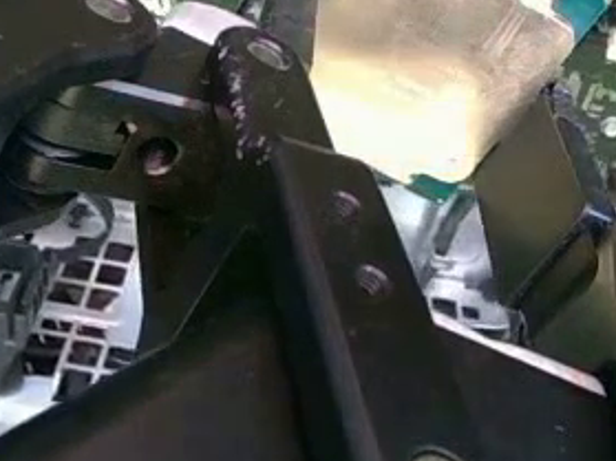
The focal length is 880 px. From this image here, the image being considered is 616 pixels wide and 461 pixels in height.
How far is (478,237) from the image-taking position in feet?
1.227

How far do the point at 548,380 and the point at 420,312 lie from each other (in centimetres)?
2.0

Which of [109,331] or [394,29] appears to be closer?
[394,29]

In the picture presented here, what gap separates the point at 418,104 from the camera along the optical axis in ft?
0.481

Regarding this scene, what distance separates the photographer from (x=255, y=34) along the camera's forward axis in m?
0.115

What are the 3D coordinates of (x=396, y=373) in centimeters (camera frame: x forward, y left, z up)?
(7.1, -0.7, -1.1)

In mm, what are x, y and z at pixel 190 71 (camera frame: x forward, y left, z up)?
(111, 15, 20)

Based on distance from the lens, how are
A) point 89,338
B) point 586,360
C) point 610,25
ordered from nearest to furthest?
point 586,360 < point 610,25 < point 89,338

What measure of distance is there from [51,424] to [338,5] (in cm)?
8.9

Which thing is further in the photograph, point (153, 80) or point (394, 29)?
point (394, 29)

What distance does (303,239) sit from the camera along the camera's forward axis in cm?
8.0

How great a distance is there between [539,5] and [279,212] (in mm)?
73

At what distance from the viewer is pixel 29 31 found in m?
0.092

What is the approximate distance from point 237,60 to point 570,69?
0.216 meters

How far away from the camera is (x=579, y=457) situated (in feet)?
0.275

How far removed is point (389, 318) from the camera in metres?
0.077

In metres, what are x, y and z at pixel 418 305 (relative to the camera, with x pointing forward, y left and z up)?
(0.080, -0.010, -0.007)

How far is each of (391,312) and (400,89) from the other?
7.4cm

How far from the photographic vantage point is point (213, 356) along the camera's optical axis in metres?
0.074

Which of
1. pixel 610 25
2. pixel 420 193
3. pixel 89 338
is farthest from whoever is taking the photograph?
pixel 89 338

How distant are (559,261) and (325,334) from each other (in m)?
0.064

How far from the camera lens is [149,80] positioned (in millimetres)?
105

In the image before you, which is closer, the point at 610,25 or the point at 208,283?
the point at 208,283
